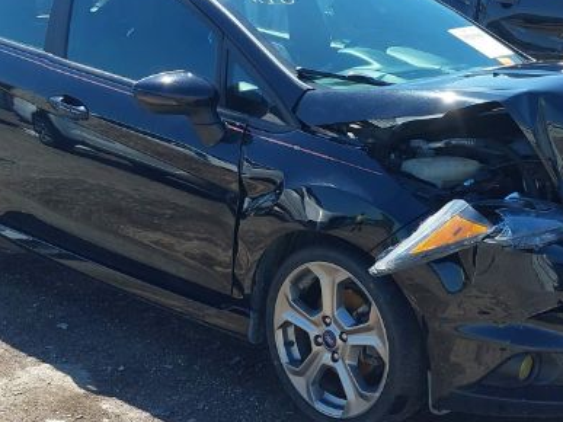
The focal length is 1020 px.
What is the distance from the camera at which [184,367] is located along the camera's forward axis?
172 inches

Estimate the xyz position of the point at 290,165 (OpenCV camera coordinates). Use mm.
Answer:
(33, -164, 3665)

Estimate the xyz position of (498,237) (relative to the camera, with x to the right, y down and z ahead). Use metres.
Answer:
(0.67, 0.08, 3.13)

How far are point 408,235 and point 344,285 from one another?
15.4 inches

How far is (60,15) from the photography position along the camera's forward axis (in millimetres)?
4755

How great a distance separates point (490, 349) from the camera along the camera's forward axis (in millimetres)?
3224

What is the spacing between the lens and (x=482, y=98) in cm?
335

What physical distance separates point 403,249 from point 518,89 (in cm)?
71

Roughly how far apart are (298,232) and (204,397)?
0.88 metres

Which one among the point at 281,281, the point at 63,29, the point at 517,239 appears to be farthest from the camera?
the point at 63,29

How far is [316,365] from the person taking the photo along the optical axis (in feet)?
12.2

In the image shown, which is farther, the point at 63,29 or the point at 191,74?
the point at 63,29

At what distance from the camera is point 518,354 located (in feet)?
10.5

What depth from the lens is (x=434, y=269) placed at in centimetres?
324

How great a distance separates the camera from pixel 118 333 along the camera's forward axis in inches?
187

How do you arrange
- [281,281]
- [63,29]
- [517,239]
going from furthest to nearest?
[63,29] > [281,281] > [517,239]

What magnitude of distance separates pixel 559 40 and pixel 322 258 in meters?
4.40

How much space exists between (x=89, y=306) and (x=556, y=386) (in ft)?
8.47

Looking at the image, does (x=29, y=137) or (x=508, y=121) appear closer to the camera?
(x=508, y=121)

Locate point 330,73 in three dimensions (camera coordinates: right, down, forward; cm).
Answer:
(19, -53, 394)

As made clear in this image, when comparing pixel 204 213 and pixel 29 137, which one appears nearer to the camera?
pixel 204 213

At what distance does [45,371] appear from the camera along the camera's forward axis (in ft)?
14.4

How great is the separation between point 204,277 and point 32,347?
1.05 m
